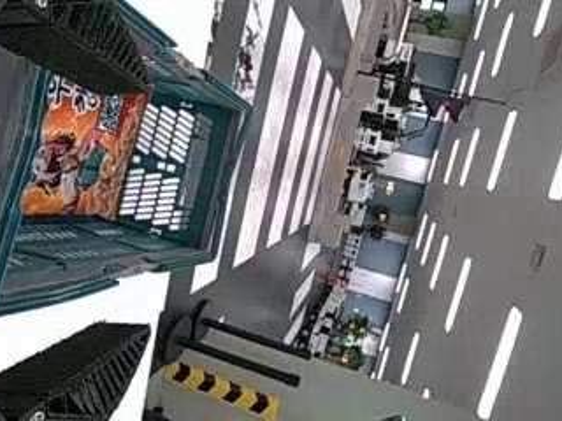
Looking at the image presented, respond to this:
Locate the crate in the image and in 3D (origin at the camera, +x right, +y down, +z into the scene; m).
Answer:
[222, 193], at (-0.073, -0.021, 0.480)

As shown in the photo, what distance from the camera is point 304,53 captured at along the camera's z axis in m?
3.672

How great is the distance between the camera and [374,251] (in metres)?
15.035

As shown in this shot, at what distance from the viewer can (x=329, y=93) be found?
521.5 centimetres

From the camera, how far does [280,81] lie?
3.224m

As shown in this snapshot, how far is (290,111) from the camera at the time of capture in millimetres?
3744

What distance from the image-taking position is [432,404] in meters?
2.815

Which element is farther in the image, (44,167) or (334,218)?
(334,218)

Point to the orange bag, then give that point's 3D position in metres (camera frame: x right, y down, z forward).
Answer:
[81,158], at (-0.201, -0.052, 0.390)

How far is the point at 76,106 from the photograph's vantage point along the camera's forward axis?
367 millimetres

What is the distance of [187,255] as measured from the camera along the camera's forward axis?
42.0 cm

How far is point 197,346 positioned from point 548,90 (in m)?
4.979

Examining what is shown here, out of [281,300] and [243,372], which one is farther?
[281,300]

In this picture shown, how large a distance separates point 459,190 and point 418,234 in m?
4.640

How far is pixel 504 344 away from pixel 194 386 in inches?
125.39

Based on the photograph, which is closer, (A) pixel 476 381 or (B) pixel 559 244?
(B) pixel 559 244

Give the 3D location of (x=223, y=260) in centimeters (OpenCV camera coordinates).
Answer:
(-46.1, 40.8, 313.1)

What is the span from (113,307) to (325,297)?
1175.6 cm

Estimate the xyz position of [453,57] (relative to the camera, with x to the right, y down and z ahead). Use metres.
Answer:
(6.274, -5.582, 13.471)
